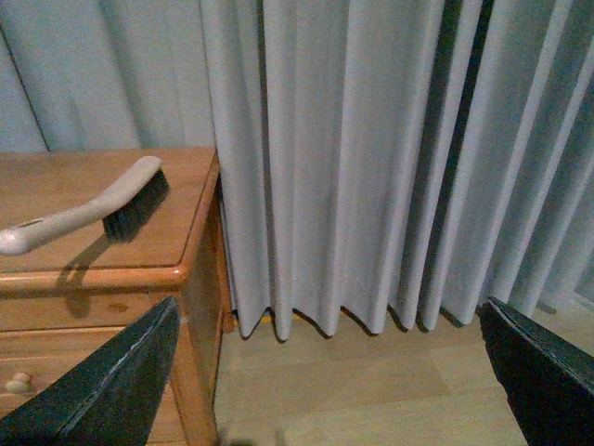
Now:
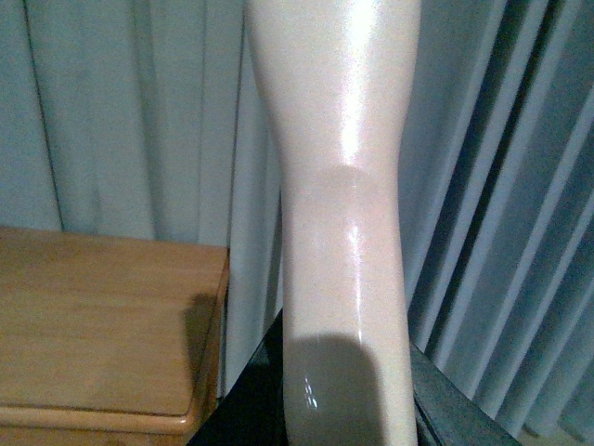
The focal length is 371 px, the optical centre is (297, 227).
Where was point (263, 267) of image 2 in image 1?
[254, 161]
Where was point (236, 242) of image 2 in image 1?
[221, 134]
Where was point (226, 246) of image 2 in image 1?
[214, 145]
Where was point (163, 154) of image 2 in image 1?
[133, 52]
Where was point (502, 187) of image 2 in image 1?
[494, 33]
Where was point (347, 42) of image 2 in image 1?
out of view
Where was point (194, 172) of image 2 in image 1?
[168, 68]
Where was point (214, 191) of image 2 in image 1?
[191, 85]
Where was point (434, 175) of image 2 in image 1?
[419, 30]
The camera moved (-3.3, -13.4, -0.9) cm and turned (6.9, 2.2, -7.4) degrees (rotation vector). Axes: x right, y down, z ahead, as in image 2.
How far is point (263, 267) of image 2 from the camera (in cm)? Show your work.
Same point in image 1: (254, 161)
Lens distortion: small
Corrected for the turn = (254, 161) rotated by (-6.9, -2.2, 7.4) degrees = (246, 200)
Shift in y = 200 - 267 = -67 px
Pixels from centre = 200 - 227 = -27 px
Depth = (focal length · move down - pixels from centre · move ahead) / shift = (371 · (-13.4) - (-27) · (-0.9)) / (-67) = (-4971.4 - 24.3) / (-67) = -4995.7 / (-67) = 74.6 cm
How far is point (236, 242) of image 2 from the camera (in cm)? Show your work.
Same point in image 1: (221, 134)
Lens distortion: small
Corrected for the turn = (221, 134) rotated by (-6.9, -2.2, 7.4) degrees = (218, 170)
Shift in y = 170 - 242 = -72 px
Pixels from centre = 170 - 227 = -57 px
Depth = (focal length · move down - pixels from centre · move ahead) / shift = (371 · (-13.4) - (-57) · (-0.9)) / (-72) = (-4971.4 - 51.3) / (-72) = -5022.7 / (-72) = 69.8 cm
